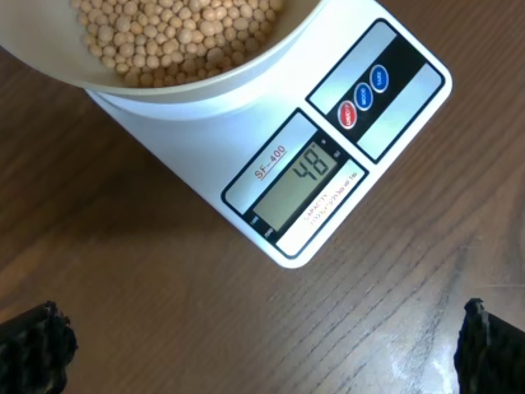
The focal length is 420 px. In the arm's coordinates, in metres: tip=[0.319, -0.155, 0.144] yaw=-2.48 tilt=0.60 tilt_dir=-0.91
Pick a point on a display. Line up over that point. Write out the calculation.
Display: pixel (311, 168)
Where the gripper would land: (267, 280)
Gap right in the image ≈ 0.025 m
Gap up in the image ≈ 0.064 m
Image right, in the arm's axes = (cos(yaw), sin(yaw)) = (cos(-2.48), sin(-2.48)) = (-0.789, -0.614)
Image up, in the arm's axes = (-sin(yaw), cos(yaw)) = (0.614, -0.789)
Move = gap right · image right + gap up · image up = 0.025 · (-0.789, -0.614) + 0.064 · (0.614, -0.789) = (0.020, -0.066) m
Target = tip + move = (0.319, -0.155) + (0.020, -0.066) = (0.339, -0.221) m
Distance to move = √(0.020² + (-0.066)²) = 0.069 m
Lined up before the move (within 0.02 m)? 0.069 ≥ 0.02, so no
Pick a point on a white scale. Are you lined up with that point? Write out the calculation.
White scale: pixel (283, 161)
Where the gripper would land: (267, 280)
Gap right in the image ≈ 0.009 m
Gap up in the image ≈ 0.068 m
Image right, in the arm's axes = (cos(yaw), sin(yaw)) = (cos(-2.48), sin(-2.48)) = (-0.789, -0.614)
Image up, in the arm's axes = (-sin(yaw), cos(yaw)) = (0.614, -0.789)
Move = gap right · image right + gap up · image up = 0.009 · (-0.789, -0.614) + 0.068 · (0.614, -0.789) = (0.035, -0.059) m
Target = tip + move = (0.319, -0.155) + (0.035, -0.059) = (0.354, -0.214) m
Distance to move = √(0.035² + (-0.059)²) = 0.069 m
Lined up (within 0.02 m)? 0.069 ≥ 0.02, so no
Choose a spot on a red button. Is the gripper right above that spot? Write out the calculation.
Red button: pixel (348, 116)
Where the gripper would land: (267, 280)
Gap right in the image ≈ 0.047 m
Gap up in the image ≈ 0.096 m
Image right, in the arm's axes = (cos(yaw), sin(yaw)) = (cos(-2.48), sin(-2.48)) = (-0.789, -0.614)
Image up, in the arm's axes = (-sin(yaw), cos(yaw)) = (0.614, -0.789)
Move = gap right · image right + gap up · image up = 0.047 · (-0.789, -0.614) + 0.096 · (0.614, -0.789) = (0.022, -0.105) m
Target = tip + move = (0.319, -0.155) + (0.022, -0.105) = (0.341, -0.260) m
Distance to move = √(0.022² + (-0.105)²) = 0.107 m
Lined up (within 0.02 m)? 0.107 ≥ 0.02, so no
